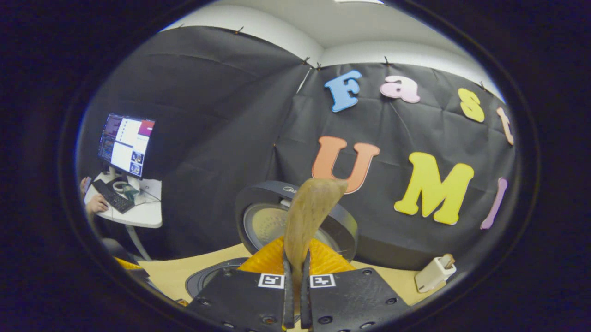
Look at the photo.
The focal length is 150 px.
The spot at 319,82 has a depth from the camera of 100.0 centimeters.
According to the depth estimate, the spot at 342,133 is 80.9 centimeters from the camera.
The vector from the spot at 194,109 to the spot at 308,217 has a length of 115.5 centimeters.
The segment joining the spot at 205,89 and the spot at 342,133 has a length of 102.0 centimeters.
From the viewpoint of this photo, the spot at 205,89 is 77.2 centimeters away.
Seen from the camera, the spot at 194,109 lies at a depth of 79.2 centimeters.
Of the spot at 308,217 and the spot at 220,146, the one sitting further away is the spot at 220,146.
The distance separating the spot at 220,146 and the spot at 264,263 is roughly 95.2 centimeters.
